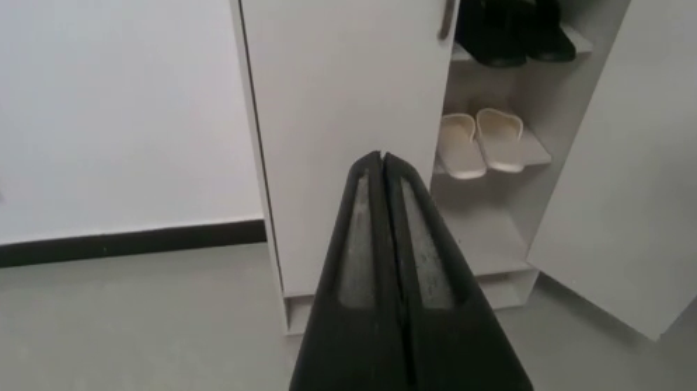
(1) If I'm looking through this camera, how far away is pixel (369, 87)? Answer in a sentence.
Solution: In this image, the depth of pixel (369, 87) is roughly 20.3 inches.
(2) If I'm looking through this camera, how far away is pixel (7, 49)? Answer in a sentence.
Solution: In this image, the depth of pixel (7, 49) is roughly 26.3 inches.
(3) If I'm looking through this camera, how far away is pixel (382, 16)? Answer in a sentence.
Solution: In this image, the depth of pixel (382, 16) is roughly 18.2 inches.
